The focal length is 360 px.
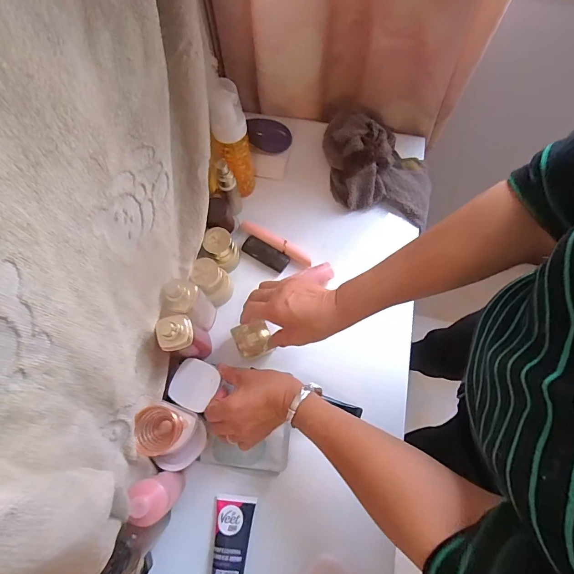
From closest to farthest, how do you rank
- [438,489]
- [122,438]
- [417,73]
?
[438,489] → [122,438] → [417,73]

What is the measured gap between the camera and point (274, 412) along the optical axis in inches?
15.72

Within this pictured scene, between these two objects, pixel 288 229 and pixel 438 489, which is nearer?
pixel 438 489

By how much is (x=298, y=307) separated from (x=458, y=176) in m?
0.529

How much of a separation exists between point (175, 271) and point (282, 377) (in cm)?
19.1

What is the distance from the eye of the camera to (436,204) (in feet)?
2.523

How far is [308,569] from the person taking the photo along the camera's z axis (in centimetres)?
41.5

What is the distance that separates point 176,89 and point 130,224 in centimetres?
14.5

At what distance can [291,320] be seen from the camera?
0.396m

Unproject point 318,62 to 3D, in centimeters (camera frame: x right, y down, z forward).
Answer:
(4.8, -33.8, 53.9)

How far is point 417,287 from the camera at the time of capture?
1.202 ft

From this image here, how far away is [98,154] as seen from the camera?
25.5cm

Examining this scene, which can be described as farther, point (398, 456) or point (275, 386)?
point (275, 386)

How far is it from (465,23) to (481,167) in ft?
1.049

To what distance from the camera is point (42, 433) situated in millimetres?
243

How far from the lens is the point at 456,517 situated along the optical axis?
259 millimetres

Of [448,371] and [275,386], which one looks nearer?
[275,386]

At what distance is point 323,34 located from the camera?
0.510 metres

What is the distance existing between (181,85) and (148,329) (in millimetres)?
247

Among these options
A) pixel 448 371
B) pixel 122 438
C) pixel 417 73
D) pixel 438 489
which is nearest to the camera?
pixel 438 489

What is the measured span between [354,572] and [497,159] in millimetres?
719

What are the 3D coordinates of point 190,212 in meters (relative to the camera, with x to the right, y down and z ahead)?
(-0.117, -0.090, 0.435)

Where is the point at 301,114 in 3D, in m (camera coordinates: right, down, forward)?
(0.026, -0.301, 0.627)
